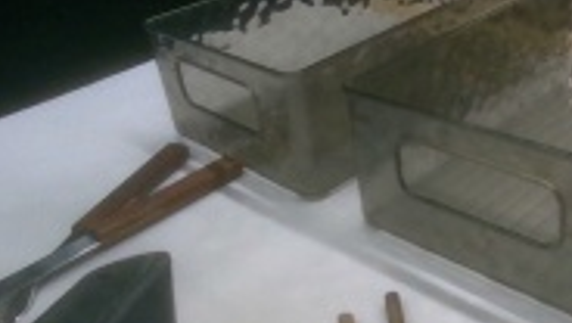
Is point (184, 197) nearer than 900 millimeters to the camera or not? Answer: Yes.
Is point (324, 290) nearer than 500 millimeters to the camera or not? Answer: Yes.
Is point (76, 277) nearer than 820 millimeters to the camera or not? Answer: Yes.
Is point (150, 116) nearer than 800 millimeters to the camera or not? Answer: Yes.
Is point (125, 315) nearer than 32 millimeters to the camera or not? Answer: No.
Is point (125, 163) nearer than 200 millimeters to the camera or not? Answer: No.
